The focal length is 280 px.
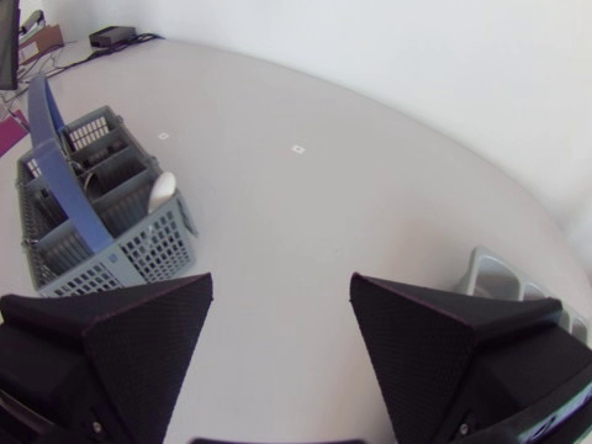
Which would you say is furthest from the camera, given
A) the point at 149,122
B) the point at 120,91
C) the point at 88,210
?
the point at 120,91

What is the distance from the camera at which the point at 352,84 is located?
0.589 meters

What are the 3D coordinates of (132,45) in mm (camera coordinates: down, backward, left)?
(-631, -731, 584)

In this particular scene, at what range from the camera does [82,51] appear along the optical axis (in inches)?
29.37

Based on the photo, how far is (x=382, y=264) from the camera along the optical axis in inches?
13.06

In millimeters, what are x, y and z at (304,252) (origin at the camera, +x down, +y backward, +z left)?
(36, -331, -10)

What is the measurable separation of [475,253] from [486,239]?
12.8 centimetres

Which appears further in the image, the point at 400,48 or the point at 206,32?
the point at 206,32

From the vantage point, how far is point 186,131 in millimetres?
443

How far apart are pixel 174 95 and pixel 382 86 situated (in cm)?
45.7

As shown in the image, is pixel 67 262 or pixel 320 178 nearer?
pixel 67 262

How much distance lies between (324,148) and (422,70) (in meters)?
0.289

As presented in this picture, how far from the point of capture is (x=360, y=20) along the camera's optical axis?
0.466 meters

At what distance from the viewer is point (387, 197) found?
399mm

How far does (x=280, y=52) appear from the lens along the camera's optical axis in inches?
24.34

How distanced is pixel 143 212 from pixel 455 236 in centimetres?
40.9

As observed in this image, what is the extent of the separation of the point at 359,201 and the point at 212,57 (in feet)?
1.944

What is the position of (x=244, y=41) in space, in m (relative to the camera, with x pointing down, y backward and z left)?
(-0.493, -0.643, 0.137)

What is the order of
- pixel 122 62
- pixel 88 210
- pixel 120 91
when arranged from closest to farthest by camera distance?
pixel 88 210, pixel 120 91, pixel 122 62

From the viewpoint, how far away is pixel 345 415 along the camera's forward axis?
0.738 ft

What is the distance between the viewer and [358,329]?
0.920ft

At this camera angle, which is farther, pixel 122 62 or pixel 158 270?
pixel 122 62

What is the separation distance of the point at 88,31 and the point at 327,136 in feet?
5.232
